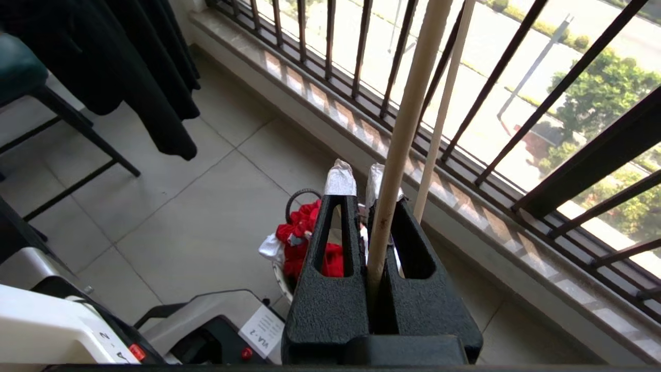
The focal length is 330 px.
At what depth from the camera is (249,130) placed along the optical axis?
59.49 inches

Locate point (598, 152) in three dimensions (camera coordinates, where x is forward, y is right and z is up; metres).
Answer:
(0.744, 0.589, 0.076)

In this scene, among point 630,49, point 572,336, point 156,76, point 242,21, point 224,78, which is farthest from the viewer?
point 224,78

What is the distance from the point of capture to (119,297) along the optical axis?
3.872 ft

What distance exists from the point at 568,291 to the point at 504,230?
23.2cm

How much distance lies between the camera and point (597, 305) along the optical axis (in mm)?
935

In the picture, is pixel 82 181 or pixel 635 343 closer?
pixel 635 343

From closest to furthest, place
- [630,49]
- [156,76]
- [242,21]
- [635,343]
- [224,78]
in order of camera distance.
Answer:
[630,49]
[156,76]
[635,343]
[242,21]
[224,78]

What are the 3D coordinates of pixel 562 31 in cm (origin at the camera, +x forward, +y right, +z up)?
(64.1, 43.8, 29.8)

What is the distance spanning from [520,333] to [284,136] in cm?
117.9

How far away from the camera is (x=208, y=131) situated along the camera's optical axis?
1.508m

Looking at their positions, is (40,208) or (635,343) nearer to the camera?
(635,343)

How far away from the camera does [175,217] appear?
1319 mm

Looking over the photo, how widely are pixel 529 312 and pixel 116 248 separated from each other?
1520 mm

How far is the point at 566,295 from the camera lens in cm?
95.3

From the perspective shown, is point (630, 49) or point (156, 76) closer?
point (630, 49)

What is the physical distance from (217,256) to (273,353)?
500 mm

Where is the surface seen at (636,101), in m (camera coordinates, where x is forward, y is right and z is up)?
(0.650, 0.589, 0.167)

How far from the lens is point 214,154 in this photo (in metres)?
1.457

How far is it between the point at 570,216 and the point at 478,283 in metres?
0.404

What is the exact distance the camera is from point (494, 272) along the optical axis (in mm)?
1147

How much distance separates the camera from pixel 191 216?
1.323 m

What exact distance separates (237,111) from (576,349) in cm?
160.0
